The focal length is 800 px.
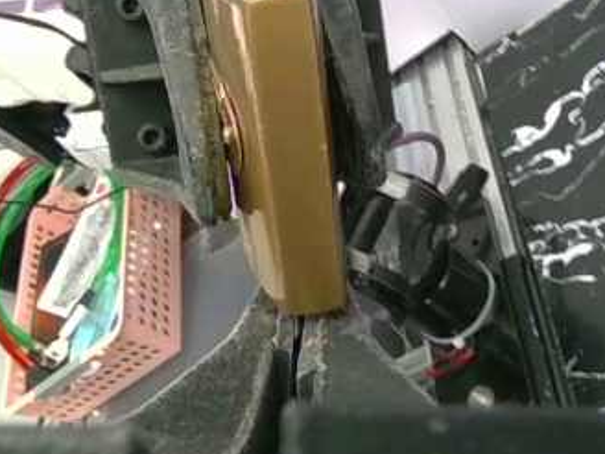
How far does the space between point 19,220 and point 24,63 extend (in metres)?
0.63

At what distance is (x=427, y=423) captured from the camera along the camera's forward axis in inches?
1.34

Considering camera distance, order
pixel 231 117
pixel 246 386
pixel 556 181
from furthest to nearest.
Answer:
pixel 556 181, pixel 231 117, pixel 246 386

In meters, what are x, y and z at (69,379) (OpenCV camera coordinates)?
(-0.236, 0.154, 0.834)

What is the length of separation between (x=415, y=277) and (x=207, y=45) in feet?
1.22

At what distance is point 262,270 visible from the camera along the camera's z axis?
125 millimetres

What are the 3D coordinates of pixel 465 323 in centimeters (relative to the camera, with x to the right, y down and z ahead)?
(11.1, 6.5, 53.9)

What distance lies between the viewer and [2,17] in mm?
448

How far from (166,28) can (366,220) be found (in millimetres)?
359

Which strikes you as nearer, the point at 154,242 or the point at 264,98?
the point at 264,98

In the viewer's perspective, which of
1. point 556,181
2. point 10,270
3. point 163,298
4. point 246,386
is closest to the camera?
point 246,386

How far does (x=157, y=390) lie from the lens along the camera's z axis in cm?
82.5

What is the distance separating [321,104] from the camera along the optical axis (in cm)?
10.4

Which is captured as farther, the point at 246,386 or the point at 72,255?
the point at 72,255

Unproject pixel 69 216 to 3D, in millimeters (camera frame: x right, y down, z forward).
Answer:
(-291, -14, 1021)

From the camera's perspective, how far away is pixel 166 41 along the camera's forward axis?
135 mm

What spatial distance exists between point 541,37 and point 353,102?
0.60m

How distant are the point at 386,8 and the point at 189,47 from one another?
0.64 m

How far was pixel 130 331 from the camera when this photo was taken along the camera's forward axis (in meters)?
0.79

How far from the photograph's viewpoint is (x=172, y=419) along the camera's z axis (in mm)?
81

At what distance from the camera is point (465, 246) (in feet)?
1.97

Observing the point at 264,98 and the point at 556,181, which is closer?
the point at 264,98
